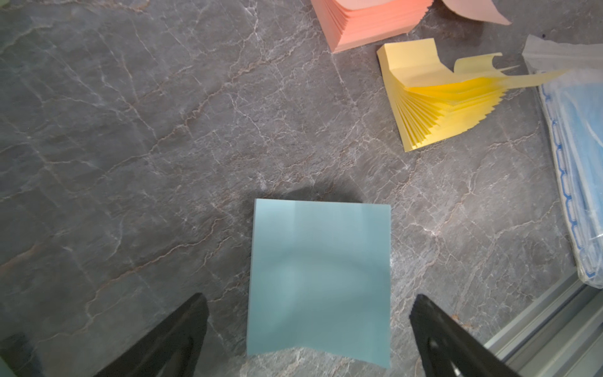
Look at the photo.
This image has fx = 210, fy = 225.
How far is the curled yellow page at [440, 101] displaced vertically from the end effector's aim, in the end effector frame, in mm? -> Estimate: 73 millimetres up.
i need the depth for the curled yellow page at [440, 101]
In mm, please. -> That's 134 millimetres.
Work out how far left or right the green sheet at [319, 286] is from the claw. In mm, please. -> Around 7 millimetres right.
